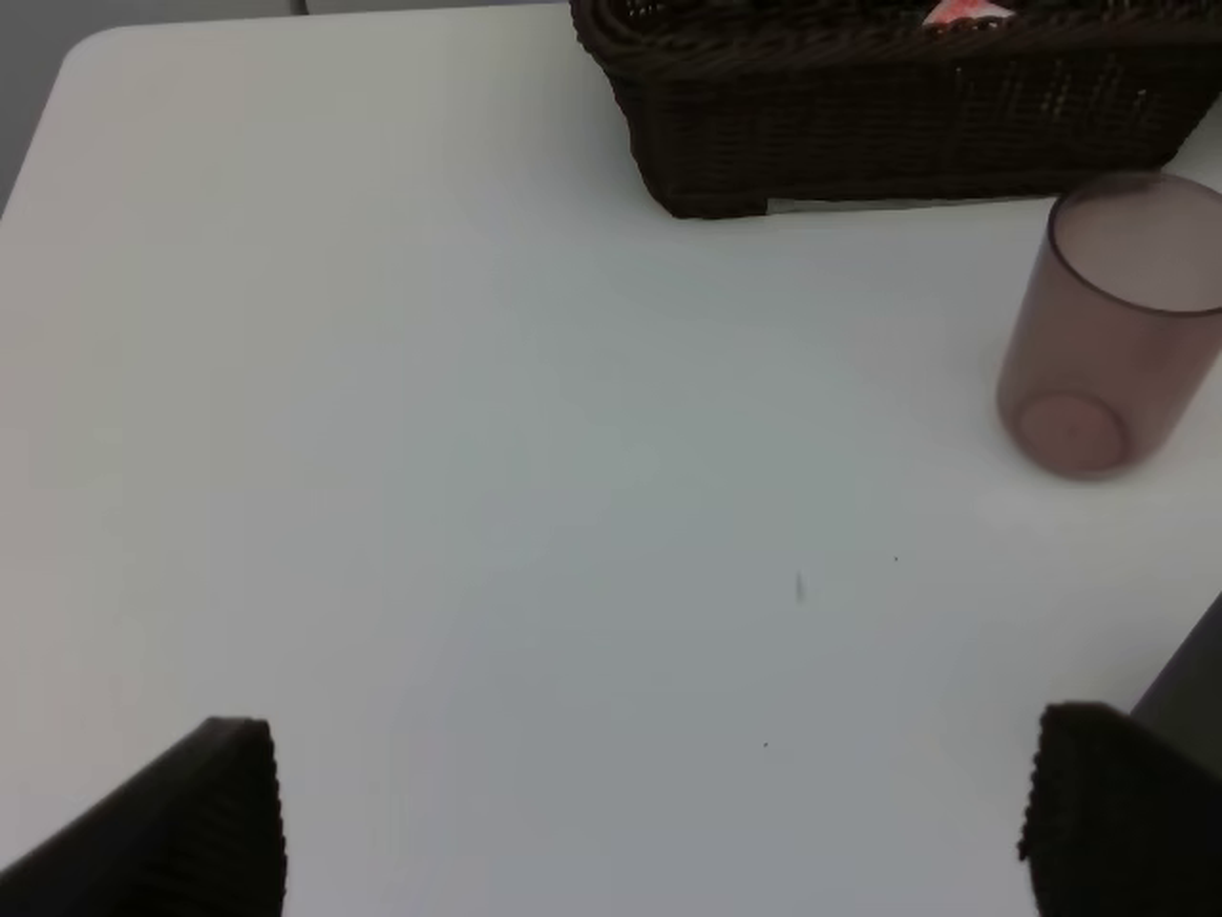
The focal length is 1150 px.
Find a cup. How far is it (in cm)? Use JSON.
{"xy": [1110, 325], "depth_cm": 39.2}
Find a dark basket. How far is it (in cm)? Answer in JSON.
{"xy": [896, 117], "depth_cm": 50.6}
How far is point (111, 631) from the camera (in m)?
0.430
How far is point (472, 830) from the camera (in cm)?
37.9
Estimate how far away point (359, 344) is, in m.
0.520
